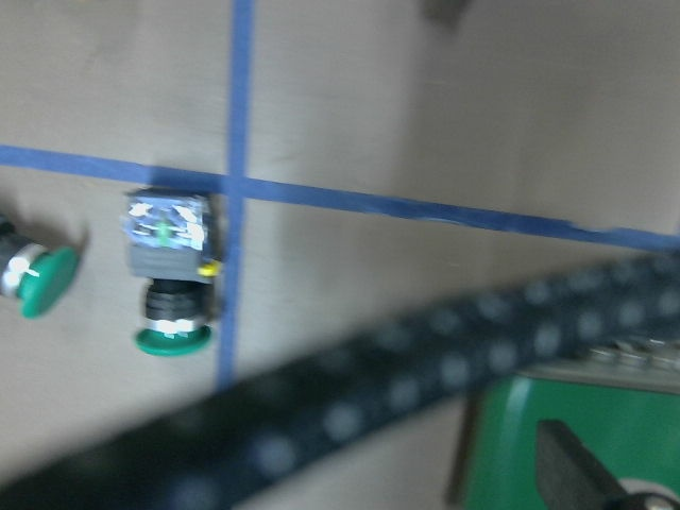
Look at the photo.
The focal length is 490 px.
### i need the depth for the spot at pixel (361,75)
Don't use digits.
twenty-four centimetres

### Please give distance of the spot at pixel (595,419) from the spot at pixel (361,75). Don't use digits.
nineteen centimetres

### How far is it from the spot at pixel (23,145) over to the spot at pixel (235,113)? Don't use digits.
eleven centimetres

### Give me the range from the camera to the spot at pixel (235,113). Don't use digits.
twenty-four centimetres

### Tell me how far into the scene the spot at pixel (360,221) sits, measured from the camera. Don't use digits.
twenty-six centimetres

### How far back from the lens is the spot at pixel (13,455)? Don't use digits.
twenty-nine centimetres

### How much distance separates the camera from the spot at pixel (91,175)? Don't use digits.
twenty-five centimetres

